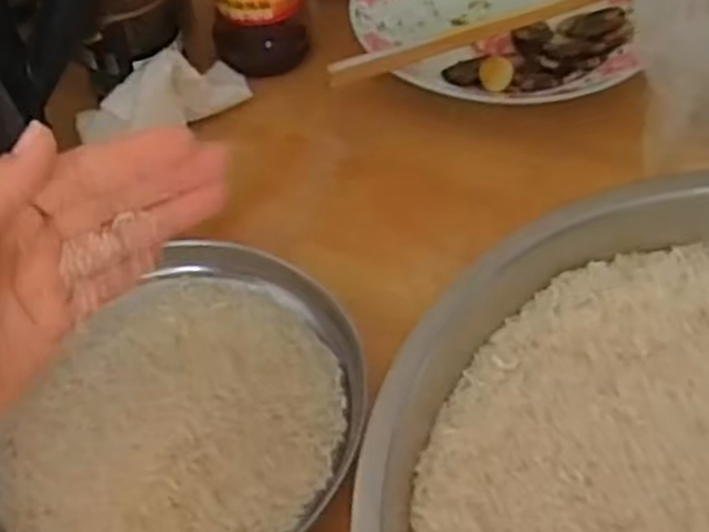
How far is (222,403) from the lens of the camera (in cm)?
35.4

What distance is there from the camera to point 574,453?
32.0 cm

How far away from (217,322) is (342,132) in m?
0.173

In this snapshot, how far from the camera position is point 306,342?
0.390 m

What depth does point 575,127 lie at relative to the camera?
0.507 meters

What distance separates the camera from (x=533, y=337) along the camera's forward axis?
12.78 inches

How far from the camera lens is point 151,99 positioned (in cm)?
48.4

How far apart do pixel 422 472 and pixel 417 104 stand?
0.295 m

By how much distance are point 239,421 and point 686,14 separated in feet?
1.035

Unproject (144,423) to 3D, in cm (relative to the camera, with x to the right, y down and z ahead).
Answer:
(-8.4, 6.0, 34.3)

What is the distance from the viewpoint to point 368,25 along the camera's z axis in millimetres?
536

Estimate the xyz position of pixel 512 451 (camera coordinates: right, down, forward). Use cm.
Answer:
(5.3, 6.2, 30.9)

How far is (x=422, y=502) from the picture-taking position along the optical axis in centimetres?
28.1

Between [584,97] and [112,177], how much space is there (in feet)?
0.993

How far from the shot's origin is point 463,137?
0.526m

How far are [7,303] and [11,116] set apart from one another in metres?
0.177

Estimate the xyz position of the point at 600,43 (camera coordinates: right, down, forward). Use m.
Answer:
(0.145, -0.135, 0.521)

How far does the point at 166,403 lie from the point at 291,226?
155 millimetres
